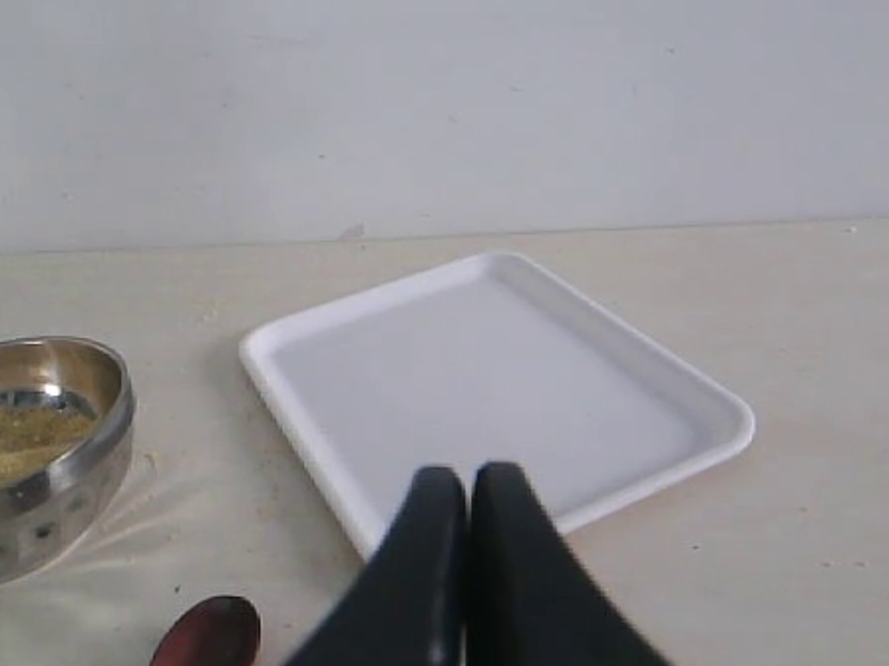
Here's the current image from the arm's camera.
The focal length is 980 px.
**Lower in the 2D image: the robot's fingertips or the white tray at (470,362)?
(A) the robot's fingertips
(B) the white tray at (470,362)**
A

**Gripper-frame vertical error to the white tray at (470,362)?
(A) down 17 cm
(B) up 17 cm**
A

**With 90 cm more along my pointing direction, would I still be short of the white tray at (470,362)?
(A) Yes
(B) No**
B

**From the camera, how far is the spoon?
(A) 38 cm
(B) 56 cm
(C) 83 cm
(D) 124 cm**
A

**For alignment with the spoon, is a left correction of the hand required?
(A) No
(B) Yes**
B

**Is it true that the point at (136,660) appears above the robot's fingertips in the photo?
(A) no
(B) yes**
A

